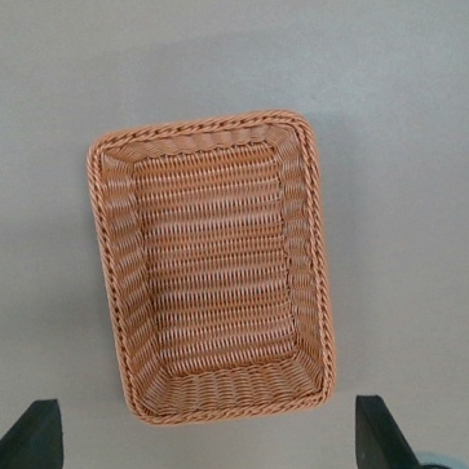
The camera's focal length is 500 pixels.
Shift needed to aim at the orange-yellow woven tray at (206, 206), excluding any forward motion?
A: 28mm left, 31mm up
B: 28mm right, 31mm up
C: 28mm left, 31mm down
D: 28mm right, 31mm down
A
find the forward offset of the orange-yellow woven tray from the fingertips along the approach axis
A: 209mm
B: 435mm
B
